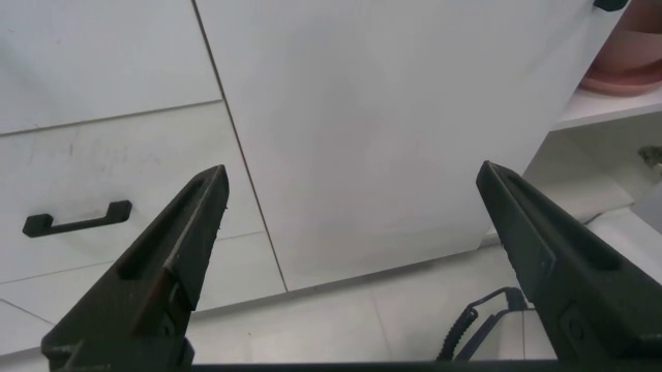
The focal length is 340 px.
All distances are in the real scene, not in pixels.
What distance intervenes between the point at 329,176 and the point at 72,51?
0.851 ft

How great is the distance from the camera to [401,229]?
0.56 metres

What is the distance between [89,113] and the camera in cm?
27.9

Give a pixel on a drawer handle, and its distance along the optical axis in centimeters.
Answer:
[79,224], 35.6 centimeters

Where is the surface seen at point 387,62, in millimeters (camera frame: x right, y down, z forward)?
(52, -112, 303)

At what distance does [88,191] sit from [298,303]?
500 millimetres

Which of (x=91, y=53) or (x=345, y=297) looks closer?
(x=91, y=53)

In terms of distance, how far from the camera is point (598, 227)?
844 millimetres

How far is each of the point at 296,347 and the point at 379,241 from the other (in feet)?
0.99

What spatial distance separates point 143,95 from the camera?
0.910 feet

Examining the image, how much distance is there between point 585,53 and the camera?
1.156 feet

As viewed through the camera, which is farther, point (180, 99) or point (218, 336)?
point (218, 336)

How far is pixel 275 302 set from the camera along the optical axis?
74.6 cm

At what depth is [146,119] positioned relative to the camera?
0.29 metres

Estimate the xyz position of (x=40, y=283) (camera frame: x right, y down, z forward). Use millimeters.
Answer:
(-385, 128, 453)

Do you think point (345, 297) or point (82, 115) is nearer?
point (82, 115)

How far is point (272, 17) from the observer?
9.91 inches
